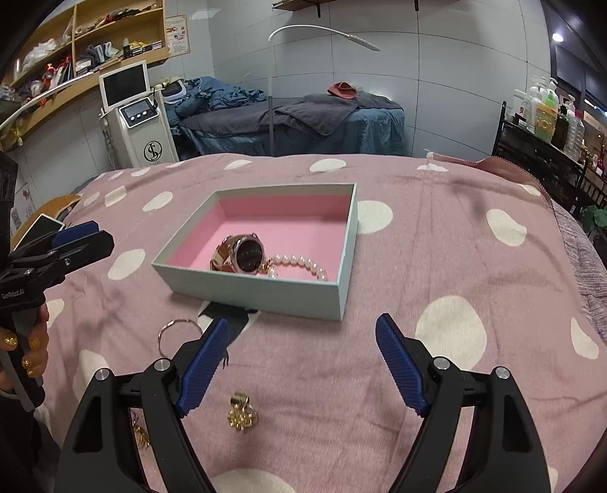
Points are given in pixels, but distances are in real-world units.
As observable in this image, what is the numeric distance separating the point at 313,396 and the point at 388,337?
83 mm

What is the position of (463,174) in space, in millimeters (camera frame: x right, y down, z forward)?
(279, -142, 318)

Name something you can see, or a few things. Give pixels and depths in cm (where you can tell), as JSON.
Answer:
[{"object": "gold charm", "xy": [241, 411], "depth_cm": 13.4}, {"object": "phone", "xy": [40, 228]}]

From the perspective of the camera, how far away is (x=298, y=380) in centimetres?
15.3

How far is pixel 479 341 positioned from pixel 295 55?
196.1 centimetres

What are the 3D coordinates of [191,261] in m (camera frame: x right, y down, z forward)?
(-0.143, 0.008, 0.272)

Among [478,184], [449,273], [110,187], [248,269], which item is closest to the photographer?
[449,273]

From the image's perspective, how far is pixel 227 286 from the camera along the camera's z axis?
0.633 feet

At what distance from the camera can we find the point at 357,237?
26.0 centimetres

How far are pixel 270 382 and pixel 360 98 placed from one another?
102.6 cm

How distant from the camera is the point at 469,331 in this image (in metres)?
0.147

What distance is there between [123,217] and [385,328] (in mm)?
517

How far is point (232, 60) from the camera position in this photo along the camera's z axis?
67.47 inches

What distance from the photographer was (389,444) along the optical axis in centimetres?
10.3

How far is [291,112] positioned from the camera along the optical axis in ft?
2.555

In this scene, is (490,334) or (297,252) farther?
(297,252)

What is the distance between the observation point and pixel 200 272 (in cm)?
19.0

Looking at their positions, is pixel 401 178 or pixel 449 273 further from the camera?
pixel 401 178
